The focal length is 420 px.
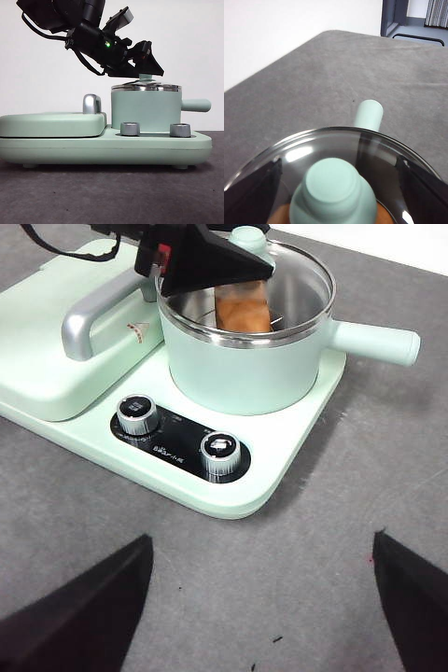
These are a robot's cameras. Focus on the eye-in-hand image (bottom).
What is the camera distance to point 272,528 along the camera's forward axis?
38.2 cm

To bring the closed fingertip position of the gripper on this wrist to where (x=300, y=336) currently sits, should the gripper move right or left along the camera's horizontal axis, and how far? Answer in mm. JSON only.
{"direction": "right", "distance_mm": 50}

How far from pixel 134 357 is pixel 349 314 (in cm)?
32.9

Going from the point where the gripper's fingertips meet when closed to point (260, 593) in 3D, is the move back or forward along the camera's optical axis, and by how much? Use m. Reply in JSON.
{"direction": "forward", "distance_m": 0.223}

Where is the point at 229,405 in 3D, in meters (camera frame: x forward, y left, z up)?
(0.386, -0.006, 0.039)

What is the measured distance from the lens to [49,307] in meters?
0.446

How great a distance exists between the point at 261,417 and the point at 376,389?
183mm

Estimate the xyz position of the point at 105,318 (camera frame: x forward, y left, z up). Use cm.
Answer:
(41.5, 11.2, 12.4)

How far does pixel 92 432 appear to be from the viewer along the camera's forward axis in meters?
0.383

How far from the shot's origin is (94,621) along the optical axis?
0.299ft

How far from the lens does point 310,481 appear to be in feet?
1.356

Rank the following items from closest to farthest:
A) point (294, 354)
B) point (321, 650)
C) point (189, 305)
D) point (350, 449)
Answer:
point (321, 650)
point (294, 354)
point (189, 305)
point (350, 449)

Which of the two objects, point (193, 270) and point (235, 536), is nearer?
point (193, 270)

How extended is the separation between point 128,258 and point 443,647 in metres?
0.526

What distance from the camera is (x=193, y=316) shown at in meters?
0.420

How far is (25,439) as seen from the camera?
45.2 cm

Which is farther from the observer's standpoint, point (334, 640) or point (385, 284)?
point (385, 284)

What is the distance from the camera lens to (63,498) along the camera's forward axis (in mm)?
407

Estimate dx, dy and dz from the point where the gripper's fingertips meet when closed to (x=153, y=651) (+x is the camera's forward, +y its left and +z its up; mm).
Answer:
(198, 64, -123)

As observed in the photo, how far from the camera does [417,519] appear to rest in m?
0.383

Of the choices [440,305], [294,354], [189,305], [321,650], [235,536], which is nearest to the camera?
[321,650]

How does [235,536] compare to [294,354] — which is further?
[235,536]

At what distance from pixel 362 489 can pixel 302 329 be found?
0.170 metres

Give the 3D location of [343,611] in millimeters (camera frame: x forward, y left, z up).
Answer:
(333, -96, -132)

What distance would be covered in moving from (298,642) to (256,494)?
0.386 feet

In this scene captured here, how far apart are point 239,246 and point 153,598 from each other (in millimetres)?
290

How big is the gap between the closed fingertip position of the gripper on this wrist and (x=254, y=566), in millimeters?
248
